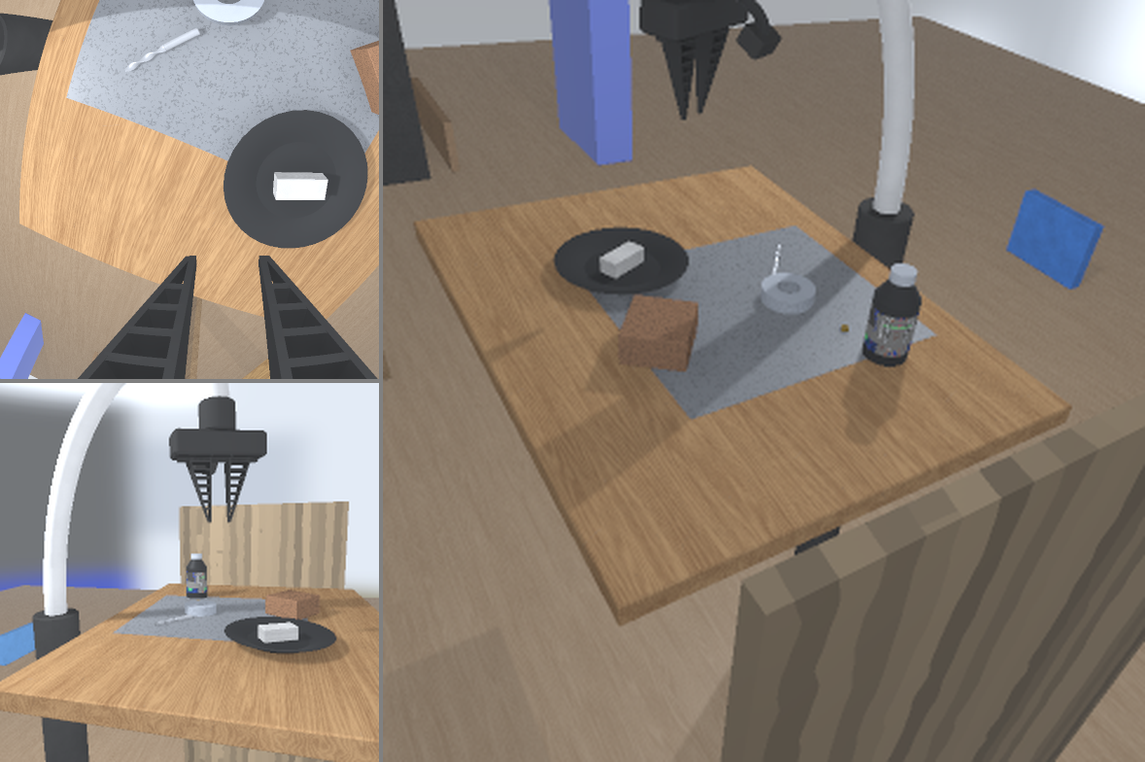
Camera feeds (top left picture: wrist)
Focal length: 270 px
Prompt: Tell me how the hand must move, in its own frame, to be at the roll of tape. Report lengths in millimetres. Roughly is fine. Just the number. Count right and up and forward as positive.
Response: 1, 149, 177

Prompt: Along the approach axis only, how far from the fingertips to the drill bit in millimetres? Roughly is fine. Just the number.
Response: 189

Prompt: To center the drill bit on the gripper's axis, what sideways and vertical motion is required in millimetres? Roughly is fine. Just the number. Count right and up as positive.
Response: -64, 114

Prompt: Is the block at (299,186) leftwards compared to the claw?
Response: No.

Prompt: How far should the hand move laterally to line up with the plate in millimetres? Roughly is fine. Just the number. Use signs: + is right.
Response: 85

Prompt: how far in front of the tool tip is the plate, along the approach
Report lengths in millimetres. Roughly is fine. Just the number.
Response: 197

